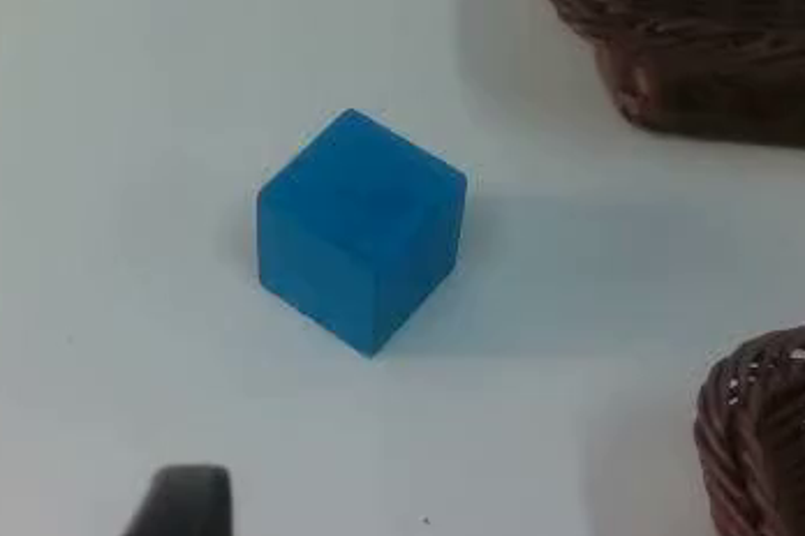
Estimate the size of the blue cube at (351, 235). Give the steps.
True size ≈ 6.6 cm
Edges: (300, 310), (413, 147)
Size in the image = √((413 - 300)² + (310 - 147)²) = 198 px
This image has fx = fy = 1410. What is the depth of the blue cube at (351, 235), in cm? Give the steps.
Distance from the camera = focal length · true size / size in the image = 1410 · 6.6 / 198 = 47.0 cm
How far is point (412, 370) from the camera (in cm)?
46.1
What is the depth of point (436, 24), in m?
0.564
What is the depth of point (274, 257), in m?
0.464
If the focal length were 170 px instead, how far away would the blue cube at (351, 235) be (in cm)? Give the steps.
Distance from the camera = focal length · true size / size in the image = 170 · 6.6 / 198 = 5.7 cm
